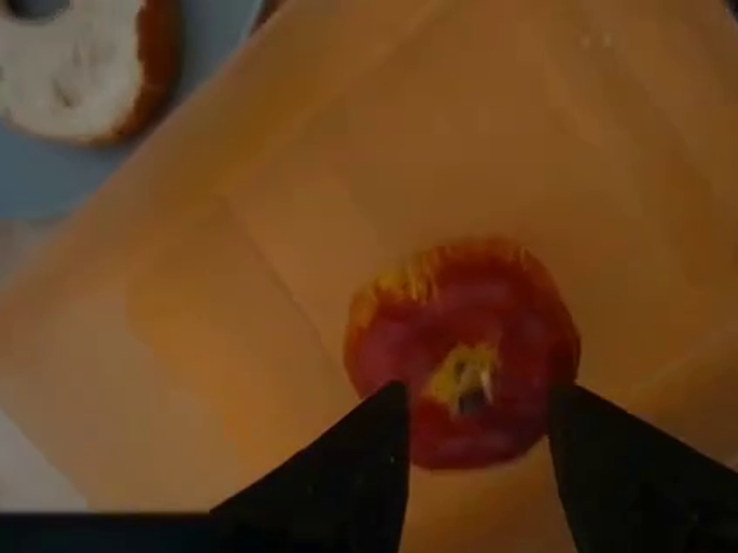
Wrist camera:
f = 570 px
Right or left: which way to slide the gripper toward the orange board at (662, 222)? Right.
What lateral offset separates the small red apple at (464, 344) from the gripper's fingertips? 0.2 cm to the left.
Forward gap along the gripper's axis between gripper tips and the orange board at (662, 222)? 12.7 cm.
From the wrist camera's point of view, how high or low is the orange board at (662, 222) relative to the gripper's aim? 1.3 cm up.
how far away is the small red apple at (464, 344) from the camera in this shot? 16.5 cm.
